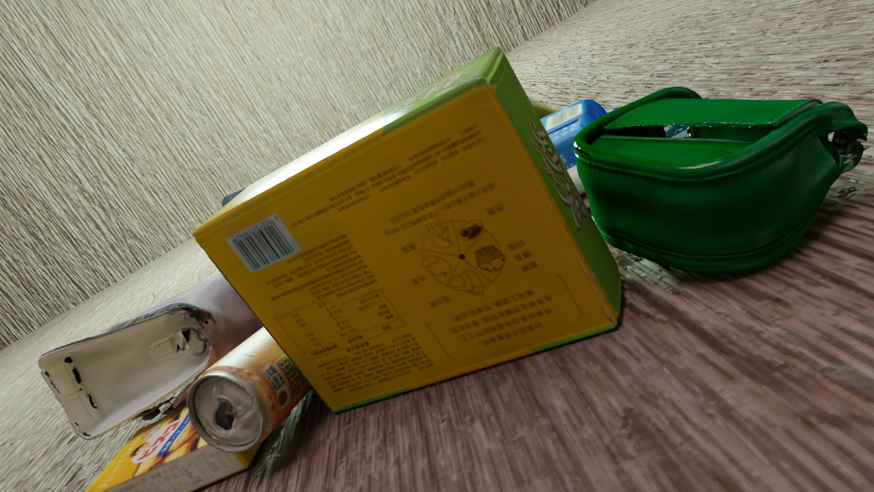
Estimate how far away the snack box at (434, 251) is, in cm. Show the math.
Edge pixels: (274, 340), (569, 178)
Physical size ≈ 20.6 cm
Size in the image = √((569 - 274)² + (340 - 178)²) = 337 px
Focal length ≈ 630 px
Distance from the camera = focal length × physical size / size in the image = 630 × 20.6 / 337 = 38.5 cm
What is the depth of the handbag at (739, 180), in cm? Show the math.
Edge pixels: (574, 138), (858, 164)
Physical size ≈ 16.5 cm
Size in the image = √((858 - 574)² + (164 - 138)²) = 285 px
Distance from the camera = focal length × physical size / size in the image = 630 × 16.5 / 285 = 36.5 cm
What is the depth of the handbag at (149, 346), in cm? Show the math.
Edge pixels: (58, 401), (248, 306)
Physical size ≈ 20.1 cm
Size in the image = √((248 - 58)² + (401 - 306)²) = 212 px
Distance from the camera = focal length × physical size / size in the image = 630 × 20.1 / 212 = 59.7 cm
